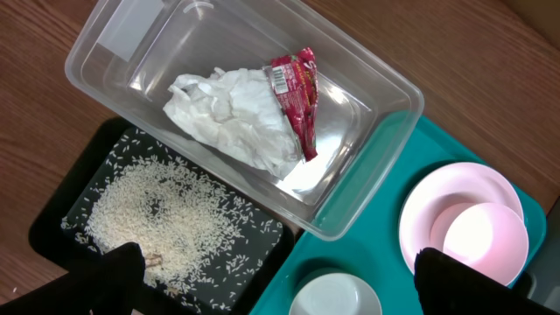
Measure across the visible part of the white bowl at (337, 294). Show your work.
Real span ~ 10.6 cm
Opposite edges: (297, 294), (375, 294)
Apparent span = 375 - 297 = 78 px
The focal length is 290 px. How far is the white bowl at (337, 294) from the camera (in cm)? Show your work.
Distance = focal length * real span / apparent span = 290 * 10.6 / 78 = 39.4 cm
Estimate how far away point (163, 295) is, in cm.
37.8
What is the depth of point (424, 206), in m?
0.40
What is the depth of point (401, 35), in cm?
39.7
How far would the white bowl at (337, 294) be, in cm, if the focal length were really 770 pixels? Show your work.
Distance = focal length * real span / apparent span = 770 * 10.6 / 78 = 104.6 cm
